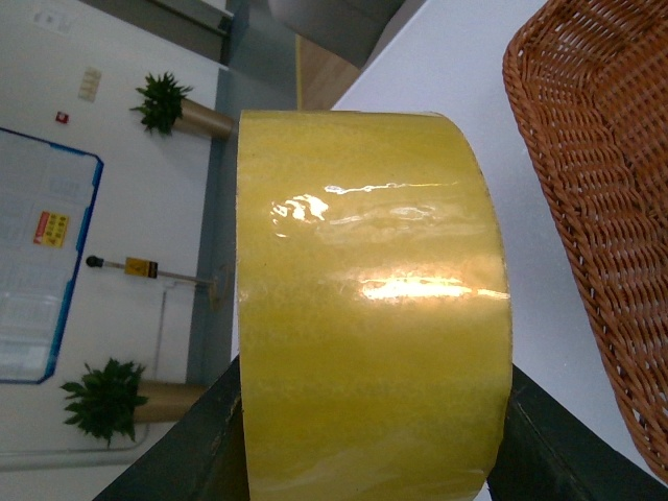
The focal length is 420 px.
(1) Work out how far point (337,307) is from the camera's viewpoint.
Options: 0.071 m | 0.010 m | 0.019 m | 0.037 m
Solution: 0.071 m
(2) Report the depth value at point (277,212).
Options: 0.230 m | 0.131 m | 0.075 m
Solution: 0.075 m
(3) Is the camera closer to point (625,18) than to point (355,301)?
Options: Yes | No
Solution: No
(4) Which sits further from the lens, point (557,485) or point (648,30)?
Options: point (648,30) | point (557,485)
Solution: point (648,30)
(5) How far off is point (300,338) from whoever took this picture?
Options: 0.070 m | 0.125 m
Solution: 0.070 m
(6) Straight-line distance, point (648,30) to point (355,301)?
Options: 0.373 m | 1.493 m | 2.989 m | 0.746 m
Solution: 0.373 m
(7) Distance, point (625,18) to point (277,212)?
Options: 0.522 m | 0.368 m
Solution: 0.368 m
